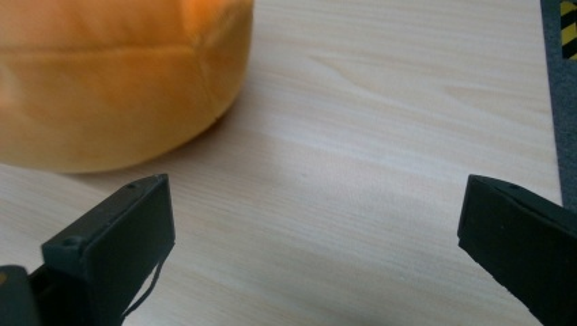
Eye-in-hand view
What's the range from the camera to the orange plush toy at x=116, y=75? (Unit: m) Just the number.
0.101
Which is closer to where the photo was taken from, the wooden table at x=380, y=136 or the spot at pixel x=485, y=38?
wooden table at x=380, y=136
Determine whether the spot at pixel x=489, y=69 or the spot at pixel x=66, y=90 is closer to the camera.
spot at pixel x=66, y=90
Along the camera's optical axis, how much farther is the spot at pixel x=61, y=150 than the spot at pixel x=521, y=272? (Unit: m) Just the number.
0.048
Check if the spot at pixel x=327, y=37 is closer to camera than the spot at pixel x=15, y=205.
No.
